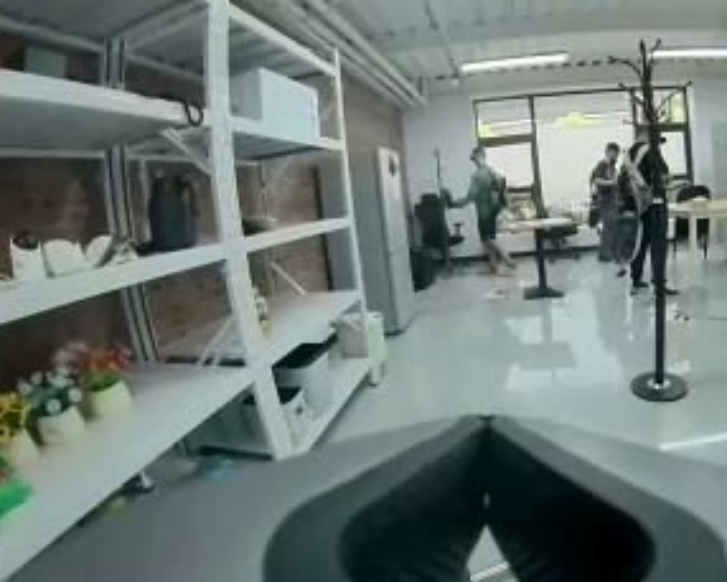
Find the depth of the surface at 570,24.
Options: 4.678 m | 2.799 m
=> 2.799 m
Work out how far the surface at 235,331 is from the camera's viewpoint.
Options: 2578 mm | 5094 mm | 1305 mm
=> 1305 mm
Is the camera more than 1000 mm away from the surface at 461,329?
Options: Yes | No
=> Yes
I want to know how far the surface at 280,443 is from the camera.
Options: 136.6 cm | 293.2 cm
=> 136.6 cm
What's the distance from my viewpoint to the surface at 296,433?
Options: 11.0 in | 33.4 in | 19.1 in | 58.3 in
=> 58.3 in
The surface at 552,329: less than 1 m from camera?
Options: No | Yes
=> No
